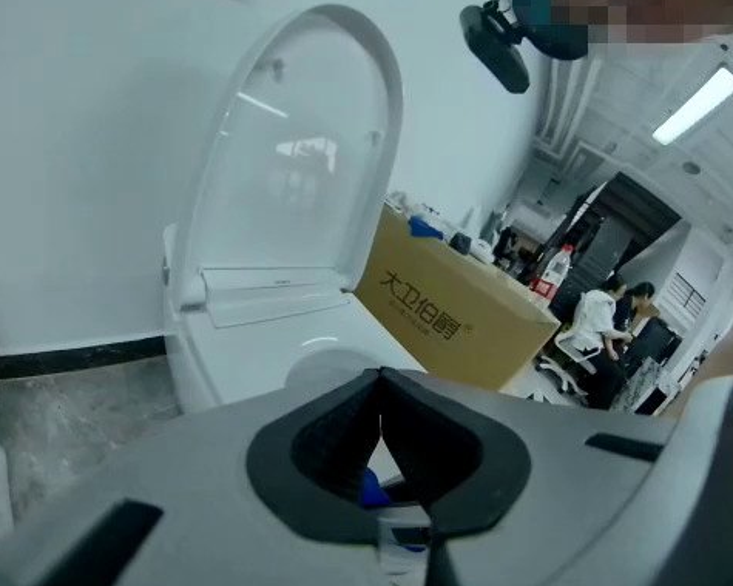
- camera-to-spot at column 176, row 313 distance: 292 millimeters.
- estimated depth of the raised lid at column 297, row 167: 352 millimeters.
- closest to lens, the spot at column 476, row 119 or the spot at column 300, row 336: The spot at column 300, row 336.
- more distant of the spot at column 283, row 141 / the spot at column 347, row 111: The spot at column 347, row 111.
